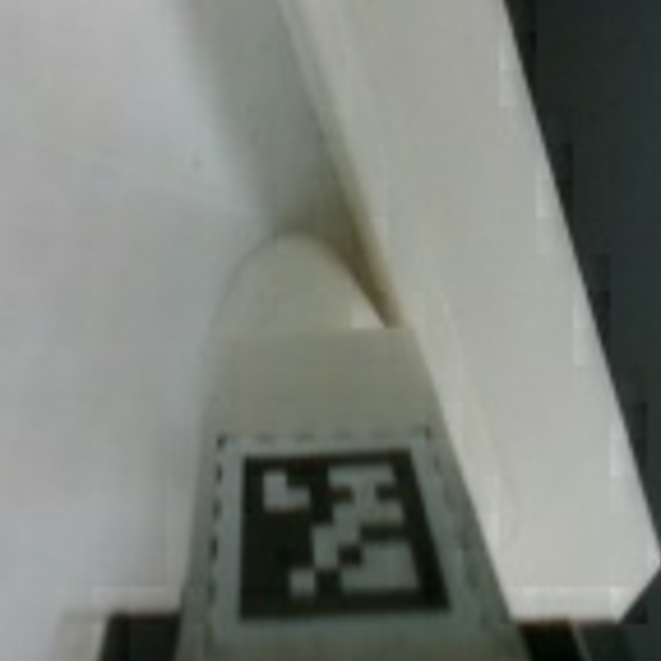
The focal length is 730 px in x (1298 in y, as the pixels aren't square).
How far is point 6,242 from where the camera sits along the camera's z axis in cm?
12.8

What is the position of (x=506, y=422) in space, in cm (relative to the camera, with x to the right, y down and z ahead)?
(3.0, 0.9, 12.7)

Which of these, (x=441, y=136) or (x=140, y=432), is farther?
(x=140, y=432)

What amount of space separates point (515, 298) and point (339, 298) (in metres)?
0.030

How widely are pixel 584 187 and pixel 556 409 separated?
3.8 centimetres

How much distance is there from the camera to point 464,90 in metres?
0.117

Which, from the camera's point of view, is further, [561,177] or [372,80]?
[561,177]

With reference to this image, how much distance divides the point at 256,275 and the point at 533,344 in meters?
0.049

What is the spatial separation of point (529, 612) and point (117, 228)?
0.275ft

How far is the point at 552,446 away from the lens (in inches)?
5.11

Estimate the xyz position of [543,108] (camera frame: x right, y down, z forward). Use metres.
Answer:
(0.043, -0.025, 0.150)

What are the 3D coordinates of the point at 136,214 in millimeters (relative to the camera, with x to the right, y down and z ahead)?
(-36, -12, 133)

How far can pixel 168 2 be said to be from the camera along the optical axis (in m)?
0.128

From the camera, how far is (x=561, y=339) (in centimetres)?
12.7

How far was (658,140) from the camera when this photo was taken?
0.156 metres

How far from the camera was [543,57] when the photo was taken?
5.83 inches

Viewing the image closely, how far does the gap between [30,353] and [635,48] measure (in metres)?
0.124

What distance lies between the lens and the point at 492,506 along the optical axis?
12.9 cm

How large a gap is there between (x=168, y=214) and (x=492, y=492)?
64mm

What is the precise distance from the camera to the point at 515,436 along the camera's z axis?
0.128 m

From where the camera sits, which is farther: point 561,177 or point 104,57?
point 561,177
